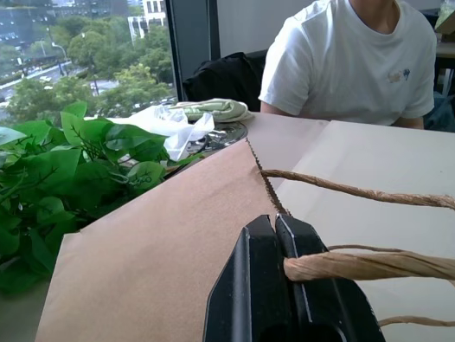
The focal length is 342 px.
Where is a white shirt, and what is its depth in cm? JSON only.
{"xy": [350, 60], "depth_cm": 83.5}
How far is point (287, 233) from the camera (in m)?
0.08
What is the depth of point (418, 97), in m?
0.92
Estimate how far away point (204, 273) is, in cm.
12.1
